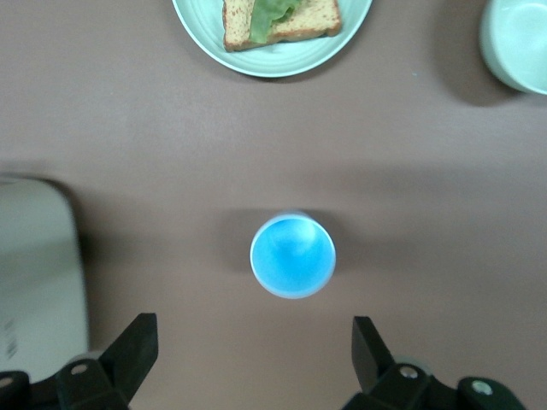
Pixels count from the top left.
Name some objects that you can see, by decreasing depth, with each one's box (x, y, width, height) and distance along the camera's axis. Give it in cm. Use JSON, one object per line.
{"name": "blue cup", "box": [250, 212, 86, 87], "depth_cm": 38.0}
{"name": "light green plate", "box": [173, 0, 199, 78], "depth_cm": 33.0}
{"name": "light green bowl", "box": [479, 0, 68, 95], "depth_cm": 32.2}
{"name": "white plastic box", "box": [0, 179, 88, 204], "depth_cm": 32.2}
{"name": "bread slice", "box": [222, 0, 120, 51], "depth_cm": 31.8}

